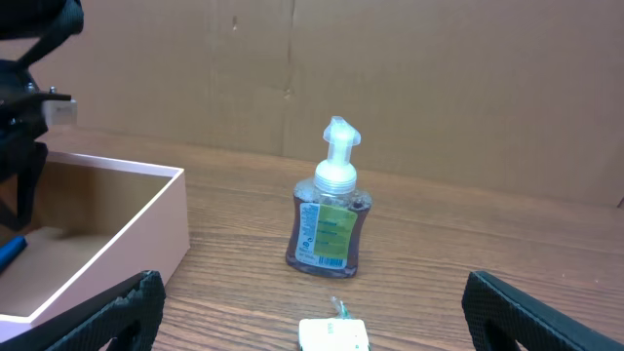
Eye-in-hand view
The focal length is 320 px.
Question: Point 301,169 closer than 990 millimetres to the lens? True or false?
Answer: True.

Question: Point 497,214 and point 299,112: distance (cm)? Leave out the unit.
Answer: 38.7

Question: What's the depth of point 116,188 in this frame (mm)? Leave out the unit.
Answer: 340

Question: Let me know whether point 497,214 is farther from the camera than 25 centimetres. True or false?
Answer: True.

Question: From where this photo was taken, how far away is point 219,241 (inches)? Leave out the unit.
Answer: 15.3

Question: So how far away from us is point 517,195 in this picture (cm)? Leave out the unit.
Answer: 60.4

